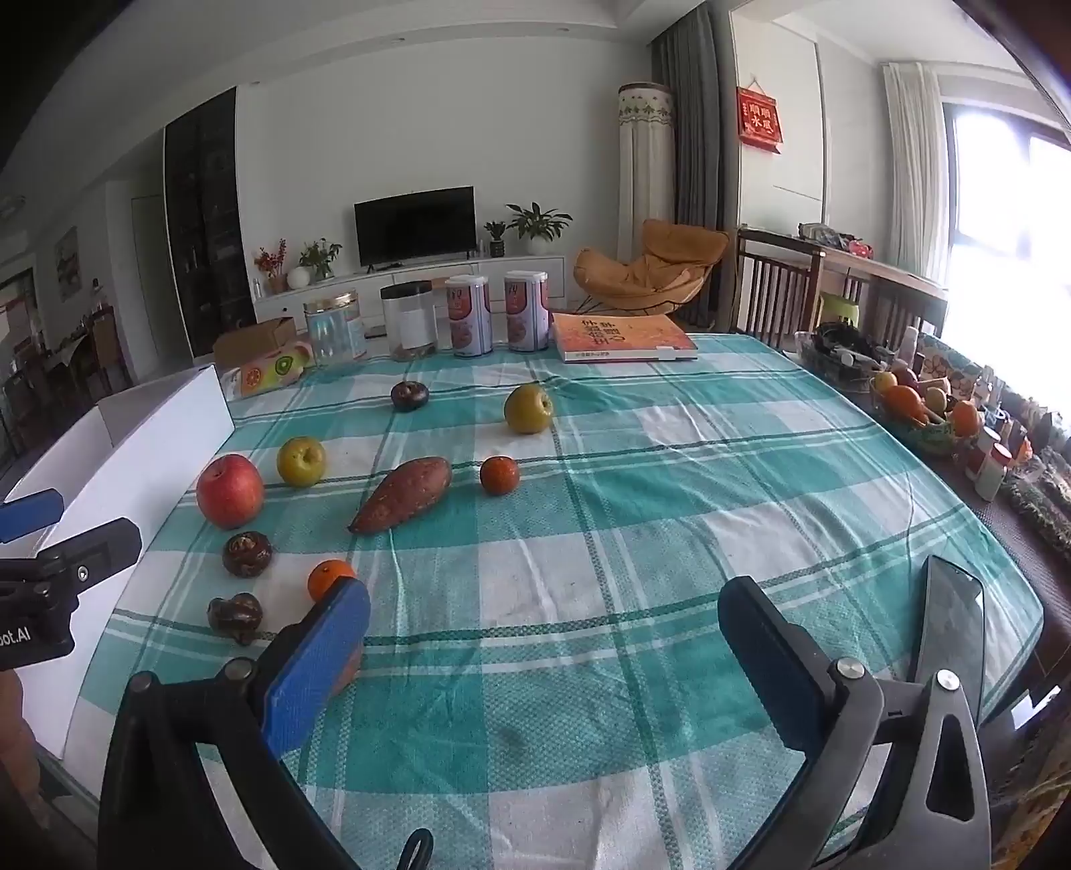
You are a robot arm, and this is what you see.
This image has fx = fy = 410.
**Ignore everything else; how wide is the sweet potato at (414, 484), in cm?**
It's about 3.6 cm across.

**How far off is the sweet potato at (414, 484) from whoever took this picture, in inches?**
I'd say 11.7 in.

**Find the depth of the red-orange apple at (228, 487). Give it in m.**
Roughly 0.271 m.

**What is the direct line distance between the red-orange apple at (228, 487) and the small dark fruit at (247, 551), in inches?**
2.5 in

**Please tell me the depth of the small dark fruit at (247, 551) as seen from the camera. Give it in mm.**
It's 248 mm away.

